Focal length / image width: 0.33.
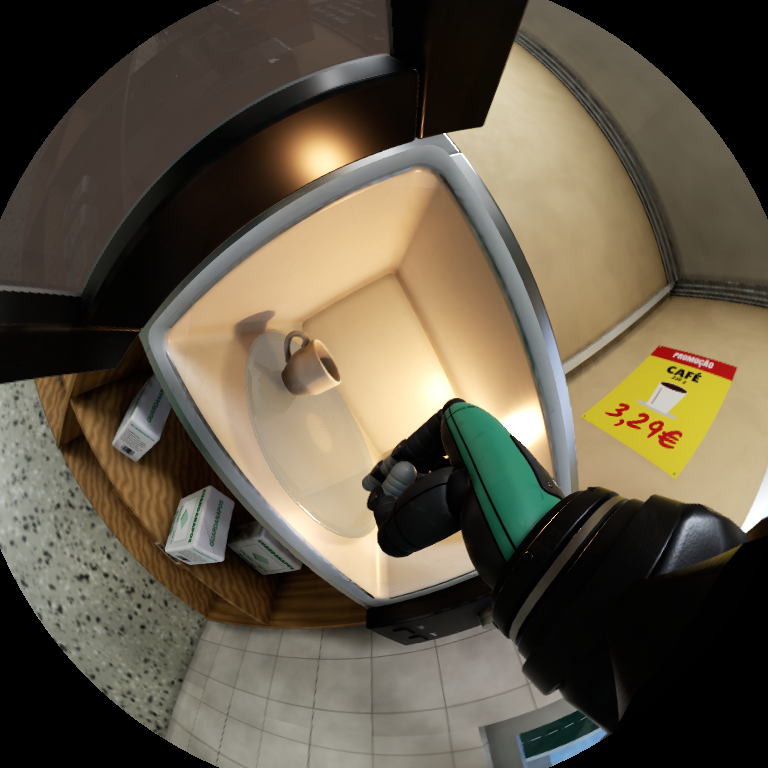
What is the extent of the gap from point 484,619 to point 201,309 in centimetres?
39.8

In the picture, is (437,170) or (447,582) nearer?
(437,170)

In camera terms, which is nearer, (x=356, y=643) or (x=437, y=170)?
(x=437, y=170)

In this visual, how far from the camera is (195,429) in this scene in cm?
15.3

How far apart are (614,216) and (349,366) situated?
4.845ft

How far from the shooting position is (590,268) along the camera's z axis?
0.756 metres

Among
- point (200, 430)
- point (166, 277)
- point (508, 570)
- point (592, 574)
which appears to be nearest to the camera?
point (592, 574)

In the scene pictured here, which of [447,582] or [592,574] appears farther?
[447,582]

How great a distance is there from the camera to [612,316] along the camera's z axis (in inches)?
31.95

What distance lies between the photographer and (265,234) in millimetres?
121

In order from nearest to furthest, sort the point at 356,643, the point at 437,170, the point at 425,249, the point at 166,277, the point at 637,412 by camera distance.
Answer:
1. the point at 166,277
2. the point at 437,170
3. the point at 425,249
4. the point at 356,643
5. the point at 637,412

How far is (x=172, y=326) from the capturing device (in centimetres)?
13.4

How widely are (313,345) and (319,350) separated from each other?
1.62 inches

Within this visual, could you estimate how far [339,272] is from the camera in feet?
0.943

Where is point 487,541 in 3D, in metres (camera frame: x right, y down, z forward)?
(0.032, 0.049, 0.063)

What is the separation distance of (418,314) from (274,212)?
0.355 metres

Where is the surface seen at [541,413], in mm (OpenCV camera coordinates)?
(117, 22, 161)

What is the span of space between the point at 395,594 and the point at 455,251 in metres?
0.347

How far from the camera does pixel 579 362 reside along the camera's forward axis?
0.846m

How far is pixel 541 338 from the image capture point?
142 mm

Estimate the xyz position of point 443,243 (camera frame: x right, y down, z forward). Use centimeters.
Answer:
(4.8, -11.2, 17.6)

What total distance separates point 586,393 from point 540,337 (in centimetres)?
89.3

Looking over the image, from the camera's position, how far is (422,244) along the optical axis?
0.224m
